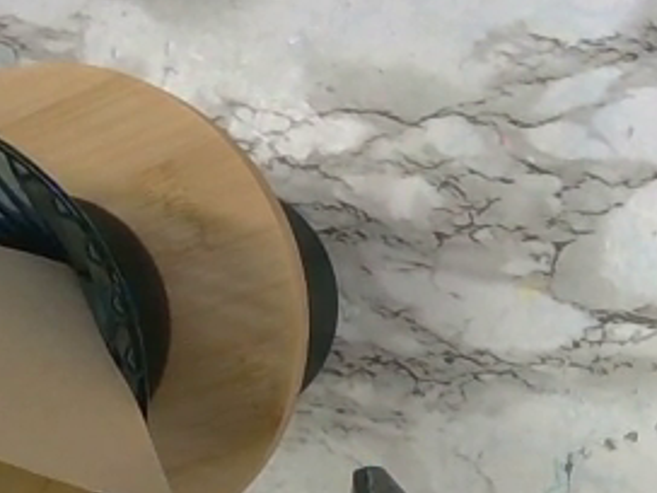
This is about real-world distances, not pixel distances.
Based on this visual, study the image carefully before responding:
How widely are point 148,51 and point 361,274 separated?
11.7cm

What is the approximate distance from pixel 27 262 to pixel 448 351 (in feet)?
0.672

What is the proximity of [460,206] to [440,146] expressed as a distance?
2.3 cm

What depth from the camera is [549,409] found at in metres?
0.338

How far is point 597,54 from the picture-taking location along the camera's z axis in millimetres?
338

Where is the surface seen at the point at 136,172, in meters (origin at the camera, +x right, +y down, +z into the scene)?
(-0.044, -0.016, 0.217)

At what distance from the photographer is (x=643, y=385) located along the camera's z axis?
33.3 centimetres

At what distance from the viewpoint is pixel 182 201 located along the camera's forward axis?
215 mm

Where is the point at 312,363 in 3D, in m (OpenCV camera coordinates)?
(-0.006, 0.042, 0.339)

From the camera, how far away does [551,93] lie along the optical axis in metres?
0.340

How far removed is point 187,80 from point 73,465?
256mm

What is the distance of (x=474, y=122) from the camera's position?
345 mm

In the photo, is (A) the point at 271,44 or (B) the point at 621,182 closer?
(B) the point at 621,182

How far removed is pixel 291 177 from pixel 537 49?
0.098 metres

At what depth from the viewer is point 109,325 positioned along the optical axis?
0.543 ft

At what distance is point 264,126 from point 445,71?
0.069 meters

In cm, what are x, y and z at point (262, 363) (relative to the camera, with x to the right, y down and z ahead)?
(-1.5, 2.7, 21.2)

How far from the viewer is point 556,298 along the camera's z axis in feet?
1.112

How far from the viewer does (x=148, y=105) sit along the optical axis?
0.713 feet
